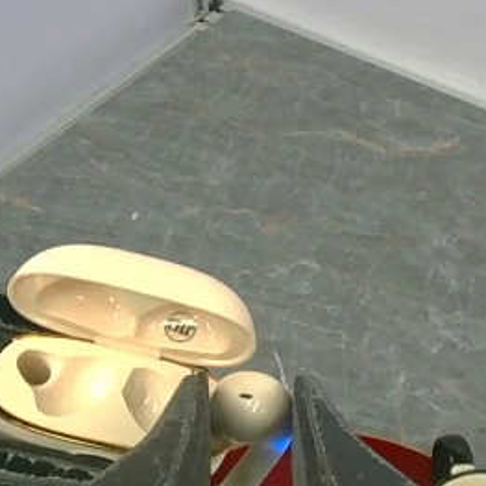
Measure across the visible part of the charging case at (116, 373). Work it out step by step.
Real size ≈ 4.2 cm
Endpoints: (96, 454), (146, 255)
Apparent size = √((146 − 96)² + (454 − 255)²) = 205 px
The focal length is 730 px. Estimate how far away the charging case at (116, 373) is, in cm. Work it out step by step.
Distance = focal length × real size / apparent size = 730 × 4.2 / 205 = 15.0 cm
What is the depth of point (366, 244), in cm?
64.3
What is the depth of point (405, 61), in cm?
79.9
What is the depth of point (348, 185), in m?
0.688
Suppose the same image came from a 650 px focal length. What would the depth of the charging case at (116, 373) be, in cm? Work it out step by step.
Distance = focal length × real size / apparent size = 650 × 4.2 / 205 = 13.3 cm
